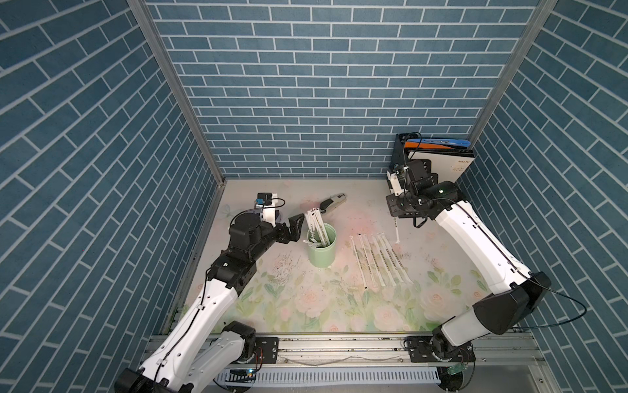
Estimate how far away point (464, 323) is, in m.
0.573
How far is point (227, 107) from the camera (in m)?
0.980
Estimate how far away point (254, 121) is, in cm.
101.8
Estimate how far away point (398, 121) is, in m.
1.028
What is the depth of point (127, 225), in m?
0.681
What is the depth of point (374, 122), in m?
1.026
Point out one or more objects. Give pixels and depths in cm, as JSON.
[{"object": "aluminium base rail", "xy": [490, 349], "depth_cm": 77.3}, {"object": "green cylindrical cup", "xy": [323, 256], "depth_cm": 87.4}, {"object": "blue folder", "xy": [453, 143], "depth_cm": 97.1}]
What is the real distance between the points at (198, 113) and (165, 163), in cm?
27.2
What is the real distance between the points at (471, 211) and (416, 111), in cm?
62.8
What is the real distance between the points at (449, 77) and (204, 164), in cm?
109.7
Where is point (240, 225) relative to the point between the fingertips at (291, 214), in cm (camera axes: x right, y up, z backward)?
-8.3, -1.2, 20.6
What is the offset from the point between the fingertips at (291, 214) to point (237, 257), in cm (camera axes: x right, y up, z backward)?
-10.0, -9.0, 18.0
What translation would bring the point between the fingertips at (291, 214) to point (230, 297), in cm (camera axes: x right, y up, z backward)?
-9.1, -15.6, 24.6
